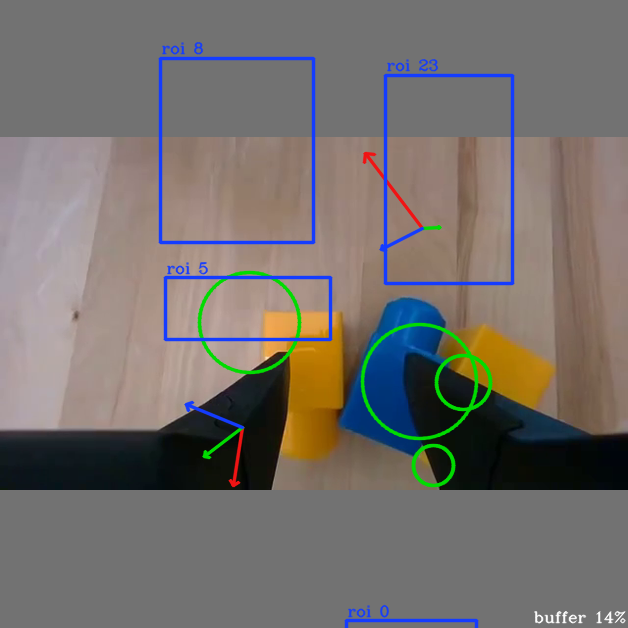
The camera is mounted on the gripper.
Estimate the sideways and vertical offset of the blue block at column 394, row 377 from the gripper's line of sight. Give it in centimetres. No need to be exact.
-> 2 cm right, then 1 cm down.
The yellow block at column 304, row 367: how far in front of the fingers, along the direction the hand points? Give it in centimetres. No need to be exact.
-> 1 cm.
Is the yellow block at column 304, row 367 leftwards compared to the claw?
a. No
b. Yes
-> b
